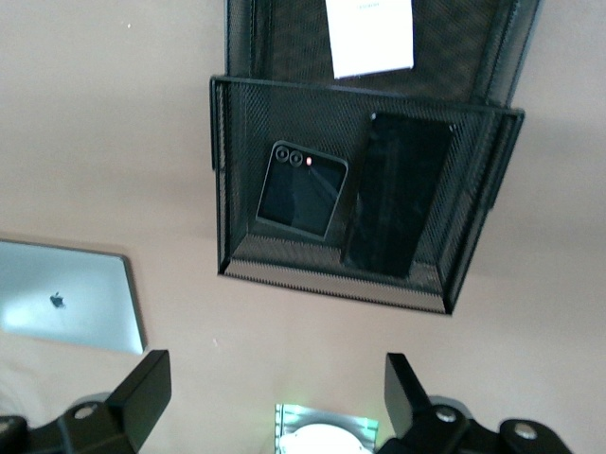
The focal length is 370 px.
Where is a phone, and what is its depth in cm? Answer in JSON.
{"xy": [304, 177], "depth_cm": 34.6}
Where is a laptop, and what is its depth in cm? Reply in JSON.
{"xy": [63, 295], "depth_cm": 65.9}
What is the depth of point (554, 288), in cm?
49.8
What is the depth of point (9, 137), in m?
0.539
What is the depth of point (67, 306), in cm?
67.2
